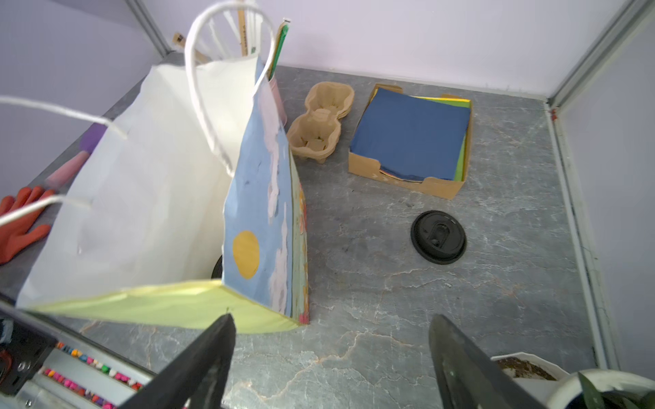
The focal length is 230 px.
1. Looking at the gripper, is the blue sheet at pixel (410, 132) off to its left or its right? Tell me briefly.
The answer is right.
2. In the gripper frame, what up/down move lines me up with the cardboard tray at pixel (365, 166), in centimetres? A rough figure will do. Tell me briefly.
Go 6 centimetres down.
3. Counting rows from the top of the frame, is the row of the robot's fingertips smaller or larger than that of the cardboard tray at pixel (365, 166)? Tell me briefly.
The row number is larger for the robot's fingertips.
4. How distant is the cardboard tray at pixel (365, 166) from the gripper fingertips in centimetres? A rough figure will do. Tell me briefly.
The gap is 37 centimetres.
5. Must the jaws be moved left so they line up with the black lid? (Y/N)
N.
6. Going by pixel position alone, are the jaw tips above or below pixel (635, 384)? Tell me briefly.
The jaw tips appear above pixel (635, 384) in the frame.
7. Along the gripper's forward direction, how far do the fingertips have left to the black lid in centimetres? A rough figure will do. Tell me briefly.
Around 26 centimetres forward.
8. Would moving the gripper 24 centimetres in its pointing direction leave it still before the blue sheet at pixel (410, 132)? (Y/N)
Y.
